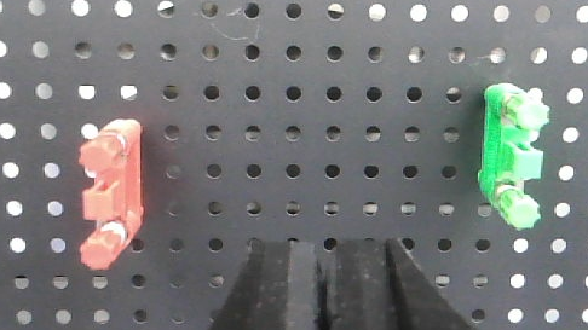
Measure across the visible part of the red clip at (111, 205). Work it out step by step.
Actual size ≈ 5.2 cm
Opposite edges: (110, 122), (112, 264)
Size in the image = √((112 − 110)² + (264 − 122)²) = 142 px
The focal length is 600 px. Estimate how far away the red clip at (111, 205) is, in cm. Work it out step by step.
Distance = focal length × actual size ÷ size in the image = 600 × 5.2 ÷ 142 = 22.0 cm
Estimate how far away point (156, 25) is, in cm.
23.3
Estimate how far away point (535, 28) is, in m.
0.237
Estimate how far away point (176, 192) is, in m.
0.246
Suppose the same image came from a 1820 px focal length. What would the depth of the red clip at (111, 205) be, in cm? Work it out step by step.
Distance = focal length × actual size ÷ size in the image = 1820 × 5.2 ÷ 142 = 66.6 cm
